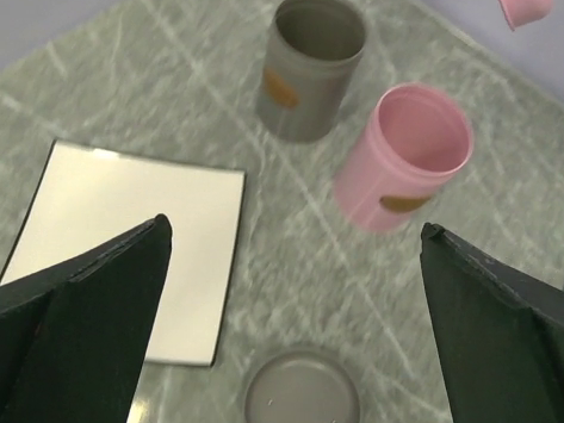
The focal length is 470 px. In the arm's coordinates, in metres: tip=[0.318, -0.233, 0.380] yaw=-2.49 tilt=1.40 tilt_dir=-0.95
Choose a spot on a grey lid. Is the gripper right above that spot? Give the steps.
Grey lid: pixel (303, 404)
Where the gripper would land: (232, 370)
Error right in the image ≈ 0.072 m
Error up in the image ≈ -0.030 m
Image right, in the arm's axes = (cos(yaw), sin(yaw)) = (cos(-2.49), sin(-2.49)) = (-0.795, -0.606)
Image up, in the arm's axes = (-sin(yaw), cos(yaw)) = (0.606, -0.795)
Move = error right · image right + error up · image up = 0.072 · (-0.795, -0.606) + (-0.030) · (0.606, -0.795) = (-0.075, -0.020) m
Goal = tip + move = (0.318, -0.233) + (-0.075, -0.020) = (0.243, -0.253) m
Length of the move = √((-0.075)² + (-0.020)²) = 0.078 m
Lined up (within 0.02 m)? 0.078 ≥ 0.02, so no
